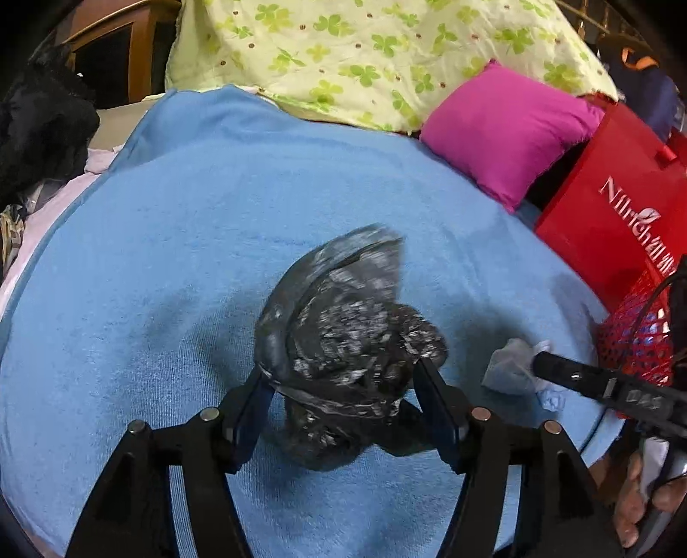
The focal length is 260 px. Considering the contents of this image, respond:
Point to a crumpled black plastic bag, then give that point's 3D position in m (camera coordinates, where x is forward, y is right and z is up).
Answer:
(343,339), at (0.105, 0.000, -0.018)

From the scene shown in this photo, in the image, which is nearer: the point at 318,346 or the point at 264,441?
the point at 318,346

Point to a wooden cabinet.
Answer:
(120, 51)

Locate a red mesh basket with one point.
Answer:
(639, 339)

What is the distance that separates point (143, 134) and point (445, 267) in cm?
56.6

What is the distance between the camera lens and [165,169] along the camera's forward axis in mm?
291

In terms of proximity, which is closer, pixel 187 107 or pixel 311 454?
pixel 311 454

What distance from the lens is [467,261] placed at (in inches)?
10.12

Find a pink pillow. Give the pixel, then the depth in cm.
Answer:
(506, 128), 35.9 cm

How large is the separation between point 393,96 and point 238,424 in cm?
91.2

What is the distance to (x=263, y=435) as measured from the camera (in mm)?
125

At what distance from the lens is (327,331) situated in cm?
10.4

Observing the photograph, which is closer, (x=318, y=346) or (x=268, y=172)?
(x=318, y=346)

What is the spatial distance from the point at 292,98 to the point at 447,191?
0.522m

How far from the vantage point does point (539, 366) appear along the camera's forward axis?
136 mm

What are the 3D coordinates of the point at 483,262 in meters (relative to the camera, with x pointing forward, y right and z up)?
(0.264, 0.158, 0.036)

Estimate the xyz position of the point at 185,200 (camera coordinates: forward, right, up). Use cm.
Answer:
(24.5, -17.7, 10.6)

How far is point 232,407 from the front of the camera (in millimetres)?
76

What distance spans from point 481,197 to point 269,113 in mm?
459

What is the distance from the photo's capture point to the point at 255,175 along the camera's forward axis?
299 mm

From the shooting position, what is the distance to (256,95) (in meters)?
0.444

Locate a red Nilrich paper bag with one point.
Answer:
[614,214]

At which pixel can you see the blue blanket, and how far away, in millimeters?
[180,257], 192 millimeters
